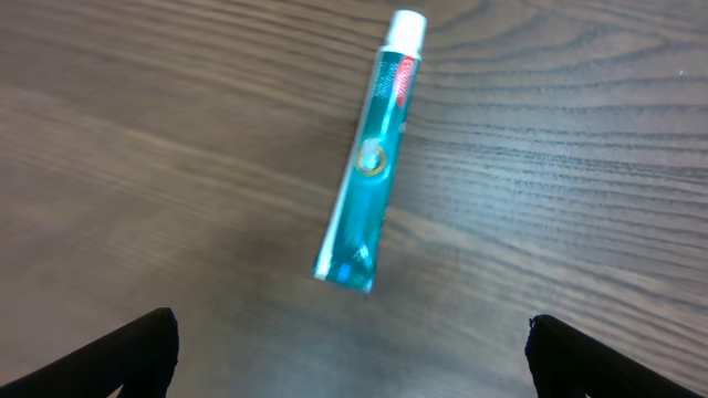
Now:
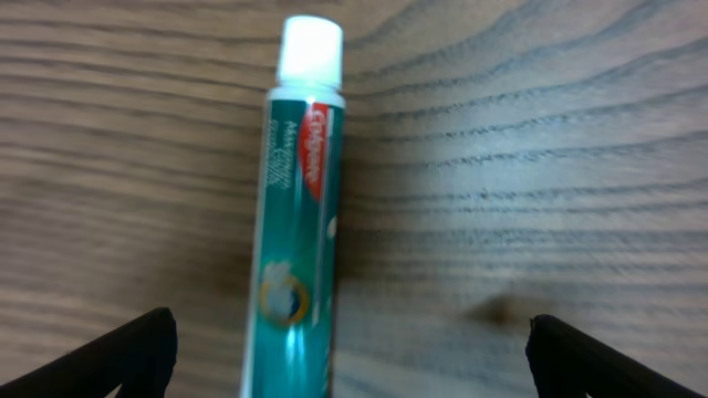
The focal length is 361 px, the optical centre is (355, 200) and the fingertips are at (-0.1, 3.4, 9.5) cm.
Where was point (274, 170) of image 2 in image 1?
[379, 88]
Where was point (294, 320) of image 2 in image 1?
[376, 172]
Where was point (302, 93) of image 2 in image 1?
[401, 50]
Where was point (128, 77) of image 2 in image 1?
[291, 30]
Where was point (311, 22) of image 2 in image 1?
[409, 13]
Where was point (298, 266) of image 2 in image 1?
[384, 141]
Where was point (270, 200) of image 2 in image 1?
[373, 103]
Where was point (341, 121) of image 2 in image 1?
[417, 69]
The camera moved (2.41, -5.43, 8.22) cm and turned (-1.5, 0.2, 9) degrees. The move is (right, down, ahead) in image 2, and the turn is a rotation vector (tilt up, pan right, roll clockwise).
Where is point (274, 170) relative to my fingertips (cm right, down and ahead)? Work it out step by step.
Same point in image 1: (379, 88)
Lens distortion: small
Corrected for the turn = (379, 88) rotated by (1.5, -0.2, -9) degrees = (359, 75)
Disparity in y = 75 - 170 = -95 px
Pixels from centre = 75 - 200 = -125 px
Depth = (focal length * move down - pixels from centre * move ahead) / disparity = (361 * (-5.43) - (-125) * 8.22) / (-95) = (-1960.23 - (-1027.5)) / (-95) = -932.73 / (-95) = 9.8 cm
Right of the camera = (x - centre x) * depth / focal length = (274 - 355) * 9.8 / 361 = -2.2 cm
Down from the camera = (y - centre y) * depth / focal length = (170 - 200) * 9.8 / 361 = -0.8 cm
From the fingertips = (right, down, depth) - fingertips = (-2.2, -0.8, 9.8) - (-0.1, 3.4, 9.5) = (-2.1, -4.2, 0.3) cm
Between the fingers? no
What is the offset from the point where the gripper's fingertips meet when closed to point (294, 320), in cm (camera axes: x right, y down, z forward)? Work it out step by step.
Same point in image 1: (376, 172)
Lens distortion: small
Corrected for the turn = (376, 172) rotated by (1.5, -0.2, -9) degrees = (369, 160)
Disparity in y = 160 - 320 = -160 px
Pixels from centre = 160 - 200 = -40 px
Depth = (focal length * move down - pixels from centre * move ahead) / disparity = (361 * (-5.43) - (-40) * 8.22) / (-160) = (-1960.23 - (-328.8)) / (-160) = -1631.43 / (-160) = 10.2 cm
Right of the camera = (x - centre x) * depth / focal length = (294 - 355) * 10.2 / 361 = -1.7 cm
Down from the camera = (y - centre y) * depth / focal length = (320 - 200) * 10.2 / 361 = 3.4 cm
From the fingertips = (right, down, depth) - fingertips = (-1.7, 3.4, 10.2) - (-0.1, 3.4, 9.5) = (-1.6, 0.0, 0.7) cm
Between the fingers? maybe
